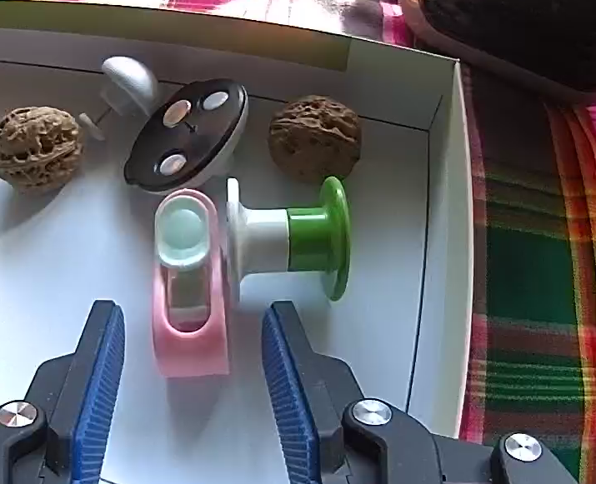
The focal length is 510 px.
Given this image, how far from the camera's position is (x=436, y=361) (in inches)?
4.98

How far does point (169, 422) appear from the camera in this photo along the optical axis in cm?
12.6

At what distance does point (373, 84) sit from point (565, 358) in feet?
0.372

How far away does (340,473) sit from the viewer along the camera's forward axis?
0.076m

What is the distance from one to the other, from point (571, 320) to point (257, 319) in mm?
106

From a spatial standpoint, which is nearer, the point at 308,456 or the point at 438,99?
the point at 308,456

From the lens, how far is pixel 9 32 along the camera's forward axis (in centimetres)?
17.3

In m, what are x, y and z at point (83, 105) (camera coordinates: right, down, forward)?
(-0.081, -0.052, 0.179)

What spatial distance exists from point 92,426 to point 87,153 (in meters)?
0.115

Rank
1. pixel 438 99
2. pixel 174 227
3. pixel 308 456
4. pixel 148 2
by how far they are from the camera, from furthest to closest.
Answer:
pixel 148 2
pixel 438 99
pixel 174 227
pixel 308 456

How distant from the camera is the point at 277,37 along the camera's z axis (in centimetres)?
16.4

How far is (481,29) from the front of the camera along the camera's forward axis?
0.190 m

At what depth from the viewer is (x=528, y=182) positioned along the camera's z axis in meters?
0.185

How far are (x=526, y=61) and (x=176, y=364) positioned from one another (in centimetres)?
17.9

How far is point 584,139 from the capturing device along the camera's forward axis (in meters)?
0.201

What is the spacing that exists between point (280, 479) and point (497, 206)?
11.8cm

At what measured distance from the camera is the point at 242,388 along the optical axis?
0.439 feet

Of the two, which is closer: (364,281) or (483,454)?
(483,454)

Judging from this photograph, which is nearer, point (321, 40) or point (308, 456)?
point (308, 456)

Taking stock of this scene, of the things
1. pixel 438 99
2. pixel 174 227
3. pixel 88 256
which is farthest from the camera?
pixel 438 99

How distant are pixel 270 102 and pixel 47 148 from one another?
0.083m

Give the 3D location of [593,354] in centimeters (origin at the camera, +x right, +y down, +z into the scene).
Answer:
(10.1, 3.9, 15.0)

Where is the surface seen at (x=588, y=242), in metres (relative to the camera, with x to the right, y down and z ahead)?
(0.112, 0.003, 0.173)
